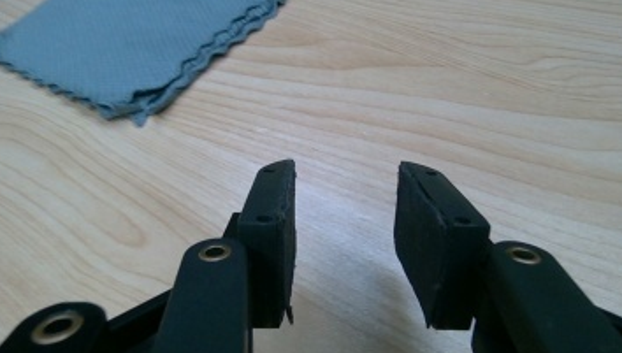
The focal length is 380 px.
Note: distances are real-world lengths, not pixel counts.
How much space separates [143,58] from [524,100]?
0.181 meters

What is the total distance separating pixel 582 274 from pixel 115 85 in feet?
0.670

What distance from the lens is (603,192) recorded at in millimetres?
131

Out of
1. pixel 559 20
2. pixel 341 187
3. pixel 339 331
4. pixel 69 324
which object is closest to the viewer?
pixel 69 324

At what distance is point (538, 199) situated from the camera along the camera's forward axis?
0.434 ft

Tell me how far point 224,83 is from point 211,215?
0.072 meters

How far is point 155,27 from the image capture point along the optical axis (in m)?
0.214

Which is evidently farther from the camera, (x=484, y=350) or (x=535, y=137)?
(x=535, y=137)

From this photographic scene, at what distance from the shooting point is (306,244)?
5.13 inches

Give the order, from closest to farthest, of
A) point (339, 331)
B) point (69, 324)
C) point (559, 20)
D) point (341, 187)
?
point (69, 324), point (339, 331), point (341, 187), point (559, 20)

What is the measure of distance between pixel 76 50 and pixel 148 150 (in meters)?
0.093

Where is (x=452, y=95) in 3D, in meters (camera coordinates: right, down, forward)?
(0.061, -0.035, 0.165)

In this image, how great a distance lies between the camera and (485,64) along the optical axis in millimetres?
175

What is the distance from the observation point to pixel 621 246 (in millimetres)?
120

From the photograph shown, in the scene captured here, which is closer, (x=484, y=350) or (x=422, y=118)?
(x=484, y=350)

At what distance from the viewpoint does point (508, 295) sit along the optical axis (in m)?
0.061

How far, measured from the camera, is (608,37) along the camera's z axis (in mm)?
178

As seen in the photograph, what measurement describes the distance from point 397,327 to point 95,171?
0.133 meters

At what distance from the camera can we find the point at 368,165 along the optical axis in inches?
5.80

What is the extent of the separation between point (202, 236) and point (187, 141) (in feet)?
0.157

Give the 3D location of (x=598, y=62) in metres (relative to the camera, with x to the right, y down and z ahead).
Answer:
(0.129, -0.051, 0.169)

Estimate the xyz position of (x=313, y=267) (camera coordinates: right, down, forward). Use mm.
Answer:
(1, 30, 126)

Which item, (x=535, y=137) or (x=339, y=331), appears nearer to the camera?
(x=339, y=331)
